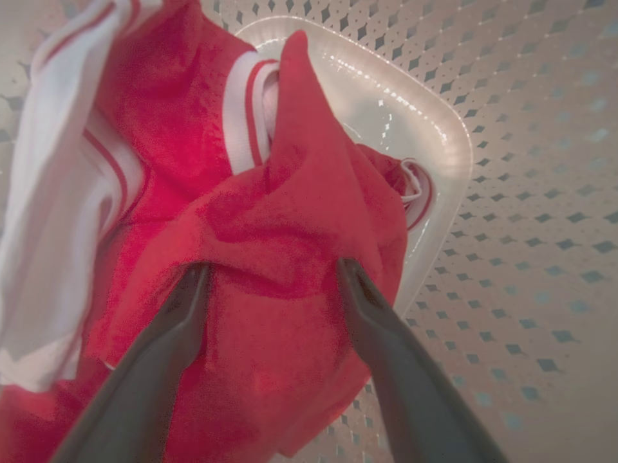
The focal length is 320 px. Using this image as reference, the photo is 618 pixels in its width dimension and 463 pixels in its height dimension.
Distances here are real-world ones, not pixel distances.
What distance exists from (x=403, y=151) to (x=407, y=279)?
7.8cm

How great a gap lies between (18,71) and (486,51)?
19.6 cm

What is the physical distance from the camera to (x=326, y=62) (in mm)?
192

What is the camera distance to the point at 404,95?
0.618 feet

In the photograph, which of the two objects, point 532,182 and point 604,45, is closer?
point 604,45

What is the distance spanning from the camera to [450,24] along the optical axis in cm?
14.5

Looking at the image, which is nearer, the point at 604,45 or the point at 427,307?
the point at 604,45

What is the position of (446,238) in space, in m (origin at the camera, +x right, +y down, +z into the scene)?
(0.071, 0.004, 0.169)

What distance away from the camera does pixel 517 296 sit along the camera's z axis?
12.7 cm

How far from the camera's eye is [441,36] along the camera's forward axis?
15.1cm

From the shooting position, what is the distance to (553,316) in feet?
0.37

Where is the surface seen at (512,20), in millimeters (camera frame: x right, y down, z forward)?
(80, -83, 129)

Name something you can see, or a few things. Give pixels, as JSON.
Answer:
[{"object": "red clothing", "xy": [281, 211]}]

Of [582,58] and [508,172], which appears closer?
[582,58]

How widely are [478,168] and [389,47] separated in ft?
0.26

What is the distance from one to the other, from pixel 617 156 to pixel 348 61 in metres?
0.13

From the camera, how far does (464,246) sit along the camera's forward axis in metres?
0.16

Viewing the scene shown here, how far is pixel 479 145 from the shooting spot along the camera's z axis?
16.6 cm
